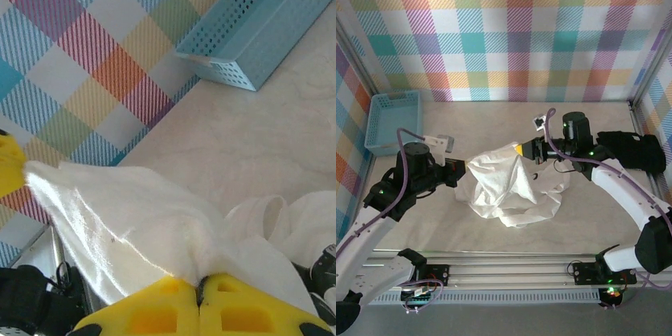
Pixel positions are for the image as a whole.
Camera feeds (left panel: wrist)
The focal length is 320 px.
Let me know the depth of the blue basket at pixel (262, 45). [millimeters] Maybe 505 mm.
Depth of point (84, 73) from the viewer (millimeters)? 665 mm or so.
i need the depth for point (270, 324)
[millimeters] 64 mm or so.
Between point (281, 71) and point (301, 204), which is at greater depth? Point (281, 71) is the more distant one.
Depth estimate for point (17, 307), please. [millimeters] That's 440 mm.
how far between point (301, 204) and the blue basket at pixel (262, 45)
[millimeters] I get 287 mm.
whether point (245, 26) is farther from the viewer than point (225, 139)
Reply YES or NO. YES
